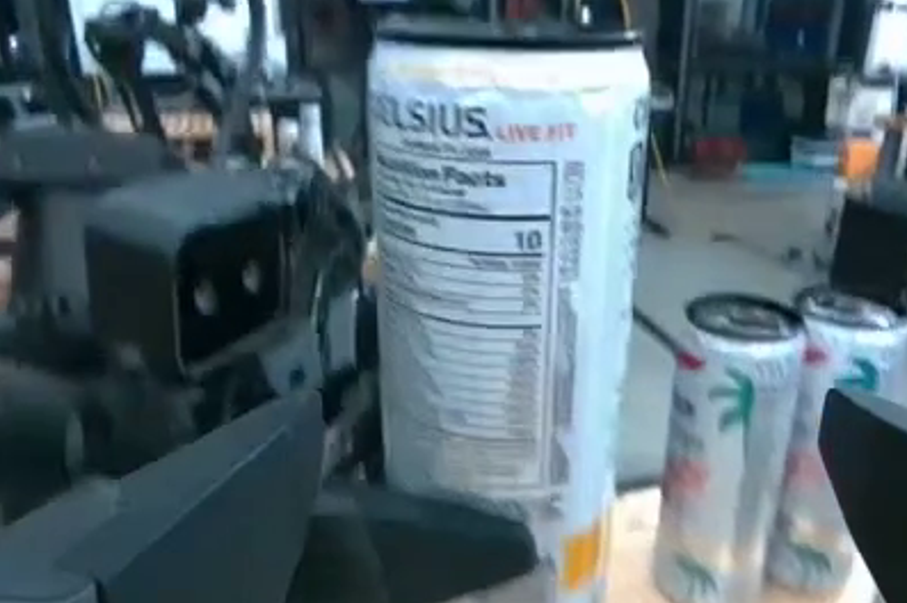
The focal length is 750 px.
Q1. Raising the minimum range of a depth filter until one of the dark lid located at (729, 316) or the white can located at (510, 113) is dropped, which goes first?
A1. the white can

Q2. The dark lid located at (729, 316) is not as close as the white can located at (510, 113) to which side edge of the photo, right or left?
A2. left

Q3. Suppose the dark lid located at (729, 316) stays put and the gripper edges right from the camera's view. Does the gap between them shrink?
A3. yes

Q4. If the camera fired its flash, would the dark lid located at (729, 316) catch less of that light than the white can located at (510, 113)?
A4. yes

